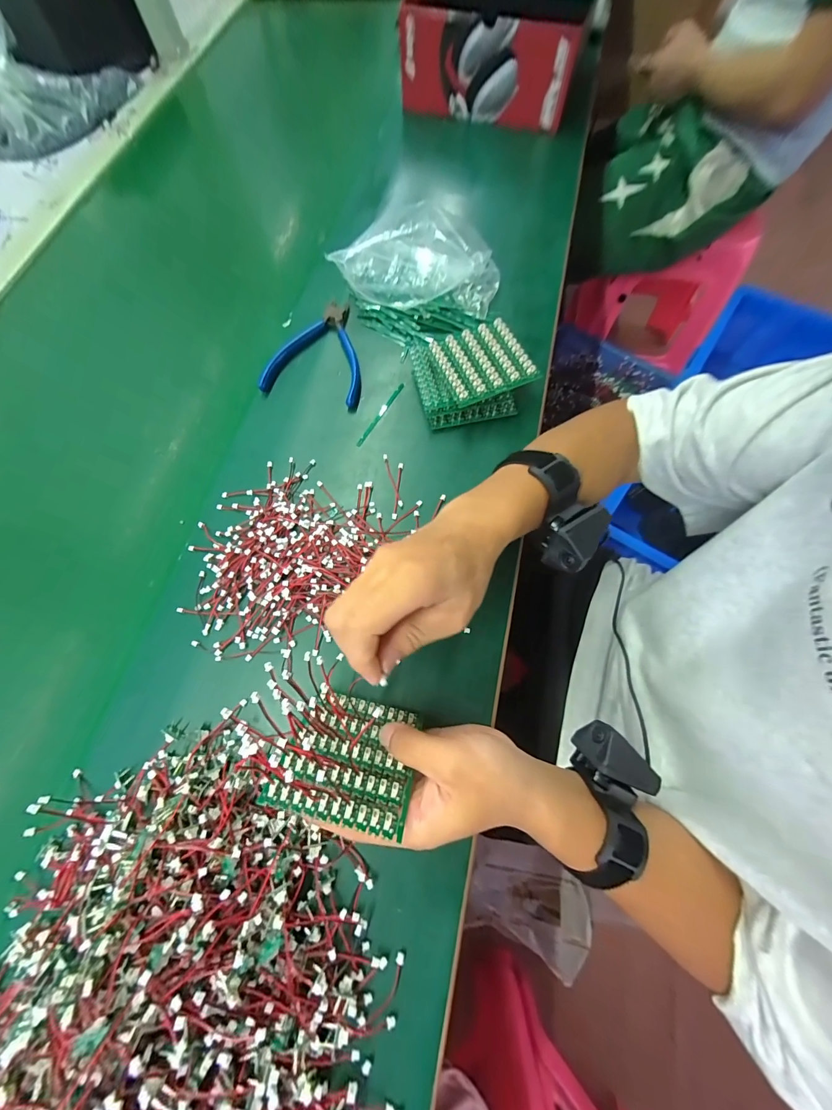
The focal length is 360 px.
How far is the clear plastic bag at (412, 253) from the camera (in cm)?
39.6
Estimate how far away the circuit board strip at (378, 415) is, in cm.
37.0
